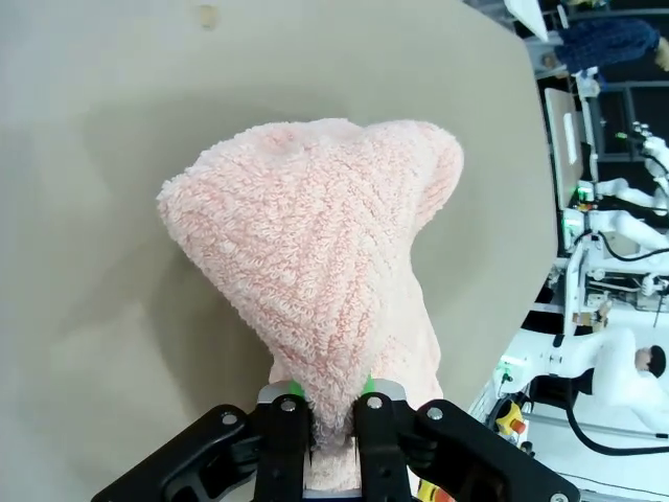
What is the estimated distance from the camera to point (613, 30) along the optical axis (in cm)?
128.0

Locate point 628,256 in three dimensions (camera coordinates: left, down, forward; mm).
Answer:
(-2227, -3, 2248)

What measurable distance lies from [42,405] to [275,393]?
0.428 ft

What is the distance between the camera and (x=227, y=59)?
8.24 inches

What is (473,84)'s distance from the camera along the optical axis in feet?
1.592

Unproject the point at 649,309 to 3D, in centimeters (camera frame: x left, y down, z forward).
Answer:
(-388.1, 63.6, 346.2)

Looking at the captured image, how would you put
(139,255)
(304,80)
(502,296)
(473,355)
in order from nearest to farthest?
(139,255), (304,80), (473,355), (502,296)

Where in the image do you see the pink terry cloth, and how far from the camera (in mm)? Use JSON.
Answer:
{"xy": [315, 252], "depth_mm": 116}

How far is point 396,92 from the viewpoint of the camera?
0.343 m

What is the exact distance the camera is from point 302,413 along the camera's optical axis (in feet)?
0.347

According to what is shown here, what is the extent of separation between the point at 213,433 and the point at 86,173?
0.460 ft

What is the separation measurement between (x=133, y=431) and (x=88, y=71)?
7.63 inches

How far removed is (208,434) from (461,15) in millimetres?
606

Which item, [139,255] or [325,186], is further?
[139,255]

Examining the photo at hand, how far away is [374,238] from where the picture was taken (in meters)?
0.124

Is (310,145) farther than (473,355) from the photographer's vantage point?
No

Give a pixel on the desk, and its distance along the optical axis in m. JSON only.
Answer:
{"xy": [95, 157], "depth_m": 0.159}

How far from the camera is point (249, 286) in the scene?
0.372 ft

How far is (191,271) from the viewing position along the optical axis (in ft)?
0.669
